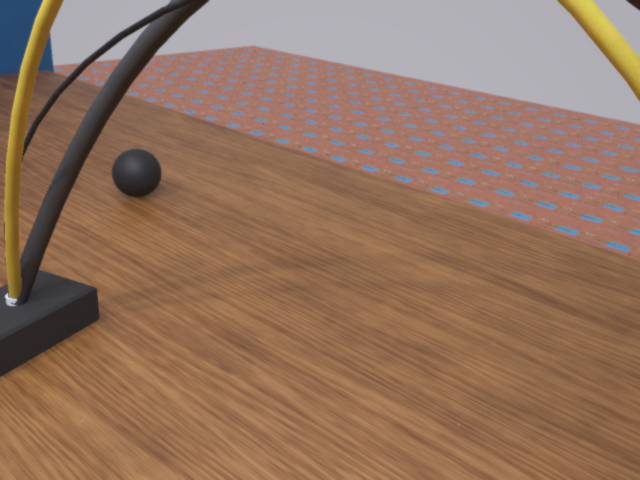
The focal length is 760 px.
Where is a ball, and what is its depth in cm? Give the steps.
Pixel: (136, 172)
Opposite edges: (119, 155), (153, 189)
Apparent span = √((153 - 119)² + (189 - 155)²) = 48 px
True span ≈ 4.8 cm
Depth = focal length × true span / apparent span = 760 × 4.8 / 48 = 76.0 cm
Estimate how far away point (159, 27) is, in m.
0.422
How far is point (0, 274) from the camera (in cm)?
61.2
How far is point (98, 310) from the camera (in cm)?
54.5
